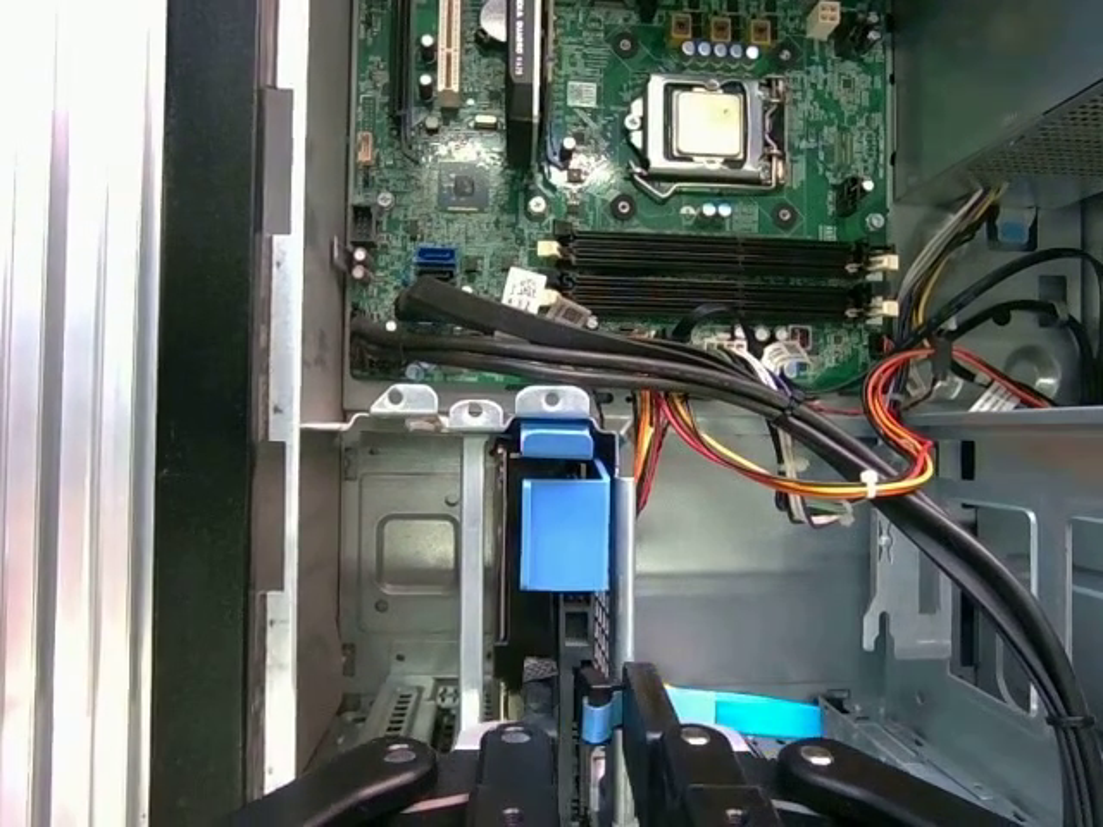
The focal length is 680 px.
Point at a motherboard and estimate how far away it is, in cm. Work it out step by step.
Position in the image: (614, 164)
Endpoints: (350, 193), (888, 193)
Size in pixels = 888 - 350 = 538 px
Actual size ≈ 24.6 cm
Distance = focal length · actual size / size in pixels = 680 · 24.6 / 538 = 31.1 cm
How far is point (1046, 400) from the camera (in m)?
0.32
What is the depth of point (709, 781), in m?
0.10
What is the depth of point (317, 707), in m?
0.25
